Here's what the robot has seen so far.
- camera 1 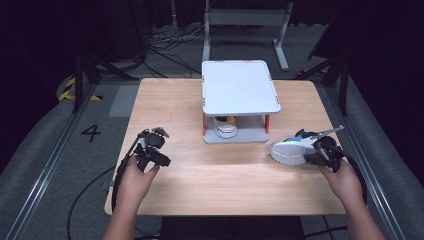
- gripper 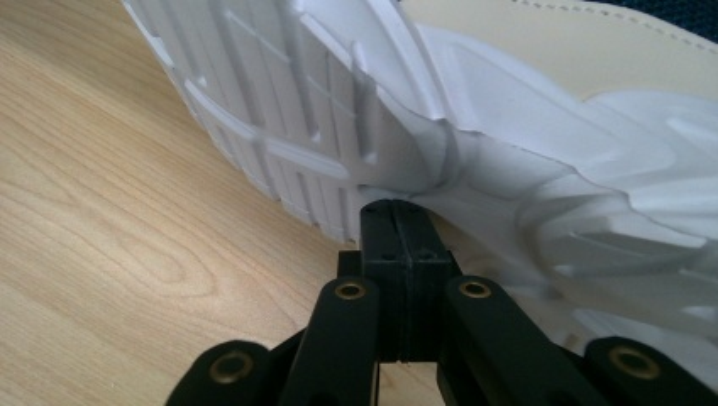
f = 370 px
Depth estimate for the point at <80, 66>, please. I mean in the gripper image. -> about 156 mm
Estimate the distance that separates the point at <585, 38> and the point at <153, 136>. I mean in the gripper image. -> about 194 mm
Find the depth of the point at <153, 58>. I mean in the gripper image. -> about 158 mm
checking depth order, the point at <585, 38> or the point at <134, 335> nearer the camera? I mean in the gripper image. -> the point at <134, 335>
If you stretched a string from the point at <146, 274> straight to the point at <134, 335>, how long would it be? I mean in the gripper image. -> about 23 mm
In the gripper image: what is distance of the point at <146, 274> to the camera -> about 144 mm
